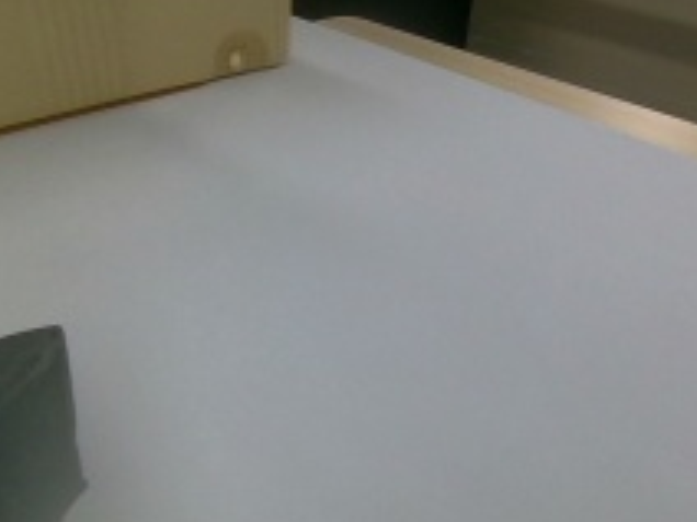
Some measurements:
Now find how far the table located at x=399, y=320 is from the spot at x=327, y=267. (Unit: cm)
5 centimetres
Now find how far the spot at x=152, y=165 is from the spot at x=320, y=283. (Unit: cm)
15 centimetres
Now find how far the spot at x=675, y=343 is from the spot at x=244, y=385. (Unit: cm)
17 centimetres
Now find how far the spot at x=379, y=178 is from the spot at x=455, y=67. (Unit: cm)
23 centimetres
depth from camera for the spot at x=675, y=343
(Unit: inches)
11 inches
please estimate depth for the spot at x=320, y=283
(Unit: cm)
31 centimetres
